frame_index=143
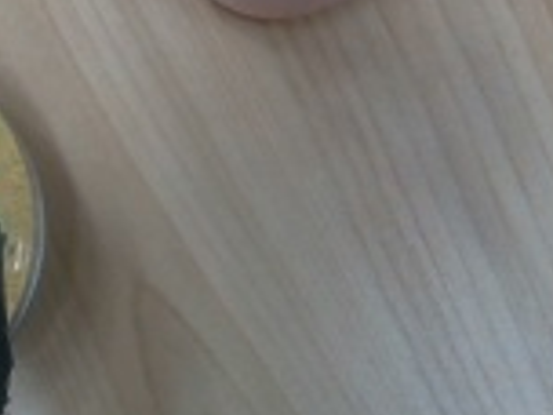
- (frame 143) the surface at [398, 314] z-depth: 17.1 centimetres.
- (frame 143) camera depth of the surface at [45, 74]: 15.9 centimetres.
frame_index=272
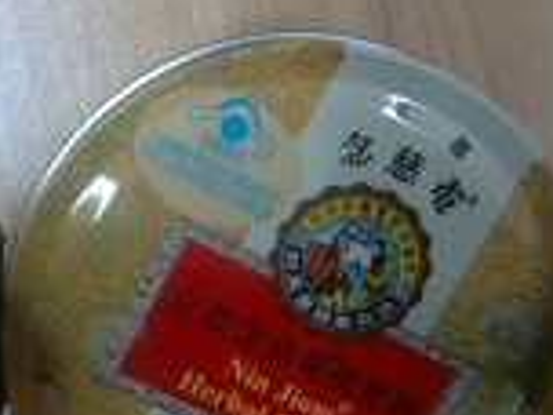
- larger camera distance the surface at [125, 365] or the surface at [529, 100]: The surface at [529, 100].
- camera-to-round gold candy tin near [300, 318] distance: 8.3 centimetres.
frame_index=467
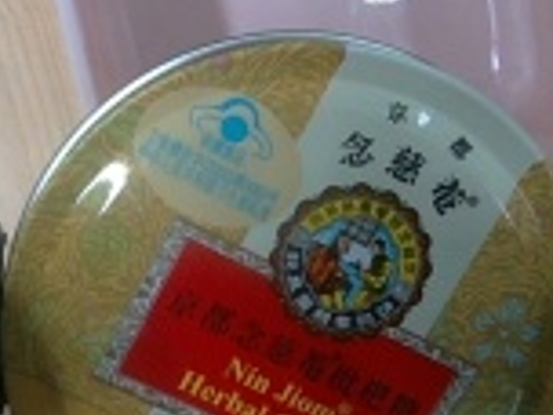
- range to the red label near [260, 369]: 8.5 centimetres.
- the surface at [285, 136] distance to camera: 8.1 centimetres.
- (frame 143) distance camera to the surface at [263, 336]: 16.3 centimetres.
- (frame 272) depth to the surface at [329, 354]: 8.4 centimetres.
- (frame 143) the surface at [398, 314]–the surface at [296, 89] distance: 5.3 centimetres.
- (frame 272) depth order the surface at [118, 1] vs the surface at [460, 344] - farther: The surface at [118, 1].
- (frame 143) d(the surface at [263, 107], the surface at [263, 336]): 4.8 centimetres.
